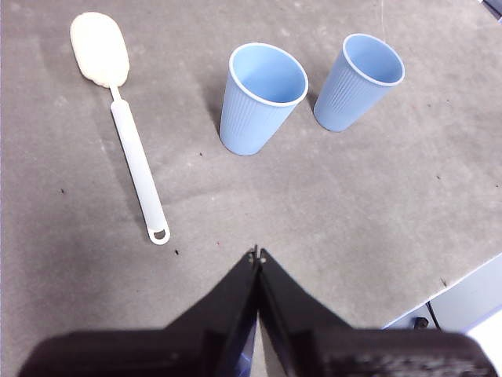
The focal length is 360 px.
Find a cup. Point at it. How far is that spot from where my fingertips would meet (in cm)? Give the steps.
Where the fingertips would meet: at (256, 261), depth ≈ 13.3 cm
Cup: at (267, 82), depth ≈ 40.4 cm
Forward = object depth − fingertip depth = 40.4 − 13.3 = 27.1 cm
Right of the fingertips ≈ 1.2 cm
Down from the fingertips ≈ -14.7 cm
Total distance = √(forward² + right² + down²) = √(27.1² + 1.2² + (-14.7)²) = 30.9 cm
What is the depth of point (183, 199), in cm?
37.9
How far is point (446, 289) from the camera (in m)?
0.431
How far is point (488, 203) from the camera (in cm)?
52.6
